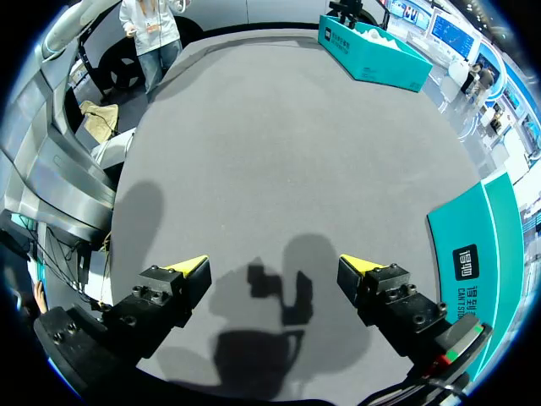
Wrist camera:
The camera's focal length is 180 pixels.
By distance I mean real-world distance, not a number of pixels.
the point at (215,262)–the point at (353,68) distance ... 58.2cm.
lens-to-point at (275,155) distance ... 29.7cm.
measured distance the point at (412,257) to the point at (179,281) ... 31.7cm.
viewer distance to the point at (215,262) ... 22.9cm.
